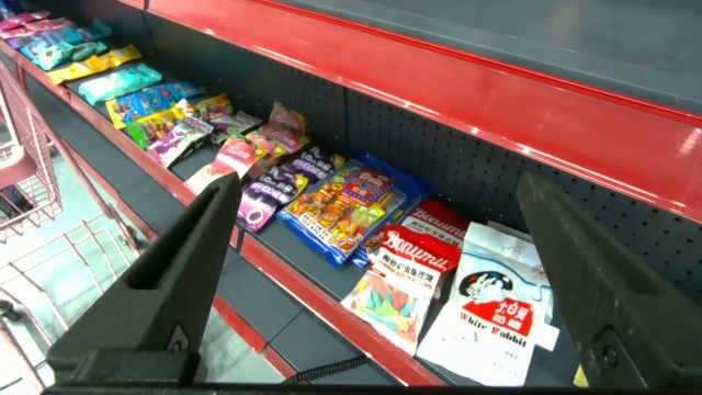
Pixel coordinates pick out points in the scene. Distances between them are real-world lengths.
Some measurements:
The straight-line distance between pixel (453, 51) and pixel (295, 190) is 54.5cm.
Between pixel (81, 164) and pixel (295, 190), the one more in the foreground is pixel (295, 190).
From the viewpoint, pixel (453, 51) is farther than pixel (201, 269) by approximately 10.2cm.
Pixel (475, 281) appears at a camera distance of 50.9cm.
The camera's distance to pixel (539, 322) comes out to 48.2cm.
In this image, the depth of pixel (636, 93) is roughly 16.0cm.
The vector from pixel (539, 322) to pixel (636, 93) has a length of 40.4cm.
